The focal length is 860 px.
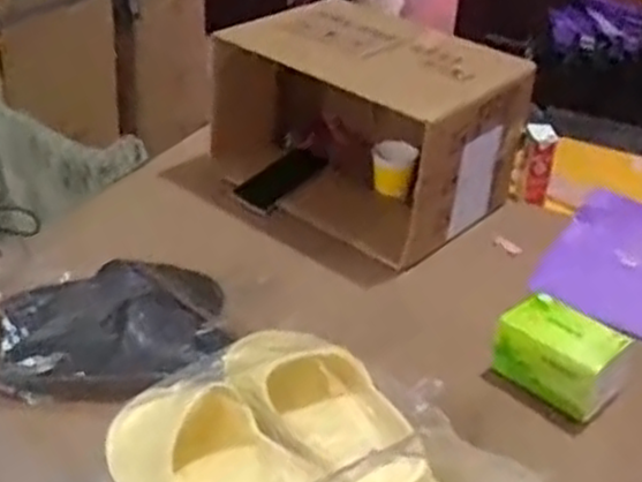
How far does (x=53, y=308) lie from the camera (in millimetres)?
964

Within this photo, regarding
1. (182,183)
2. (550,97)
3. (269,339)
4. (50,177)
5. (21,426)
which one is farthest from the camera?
(550,97)

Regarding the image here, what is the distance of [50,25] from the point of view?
189.8 centimetres

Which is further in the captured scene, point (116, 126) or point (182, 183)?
point (116, 126)

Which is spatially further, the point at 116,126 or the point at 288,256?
the point at 116,126

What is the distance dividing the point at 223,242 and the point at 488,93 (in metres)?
0.39

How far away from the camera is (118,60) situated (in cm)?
211.1

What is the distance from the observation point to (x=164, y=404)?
70.1 cm

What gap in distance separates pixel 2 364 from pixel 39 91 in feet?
3.71

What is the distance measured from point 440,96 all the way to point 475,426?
1.379 feet

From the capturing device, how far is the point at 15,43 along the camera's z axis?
1.84 metres

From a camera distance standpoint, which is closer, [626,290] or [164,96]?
[626,290]

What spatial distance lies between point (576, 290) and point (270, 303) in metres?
0.42

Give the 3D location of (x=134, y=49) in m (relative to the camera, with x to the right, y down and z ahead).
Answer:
(-0.470, -0.484, 2.159)

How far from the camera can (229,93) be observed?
1294 millimetres

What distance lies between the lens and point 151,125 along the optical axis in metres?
2.27

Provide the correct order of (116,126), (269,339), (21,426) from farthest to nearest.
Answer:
(116,126), (21,426), (269,339)

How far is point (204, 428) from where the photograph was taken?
0.67 meters

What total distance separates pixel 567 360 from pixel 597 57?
163.8cm

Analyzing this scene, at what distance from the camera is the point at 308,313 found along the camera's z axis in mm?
1080

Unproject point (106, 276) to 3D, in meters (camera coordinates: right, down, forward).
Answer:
(-0.251, 0.041, 1.012)

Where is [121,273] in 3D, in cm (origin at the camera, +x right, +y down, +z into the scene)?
(-23.3, 3.8, 101.1)

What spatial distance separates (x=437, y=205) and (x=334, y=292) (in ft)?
0.58
